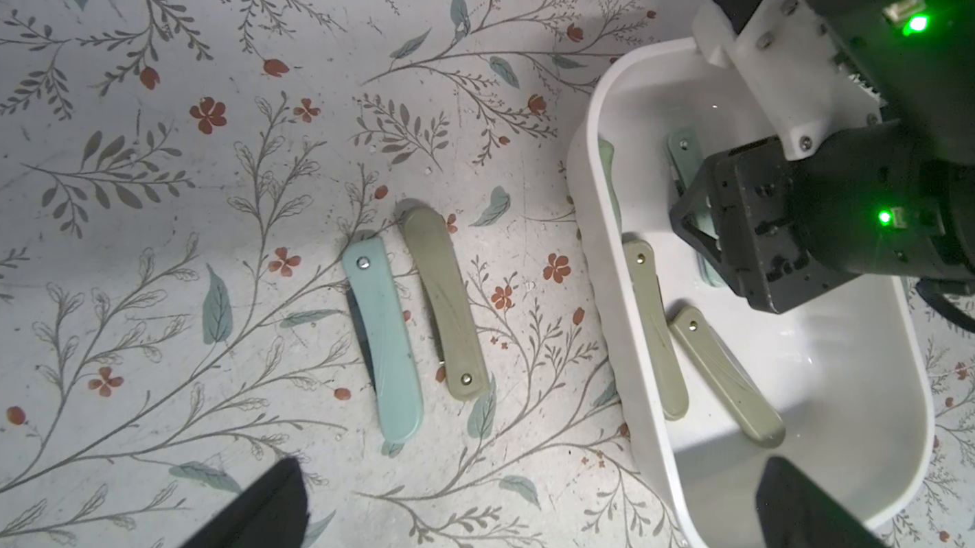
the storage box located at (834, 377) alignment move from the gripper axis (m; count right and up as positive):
+0.196, -0.131
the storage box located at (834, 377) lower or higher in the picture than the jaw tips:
higher
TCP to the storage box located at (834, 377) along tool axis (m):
0.159
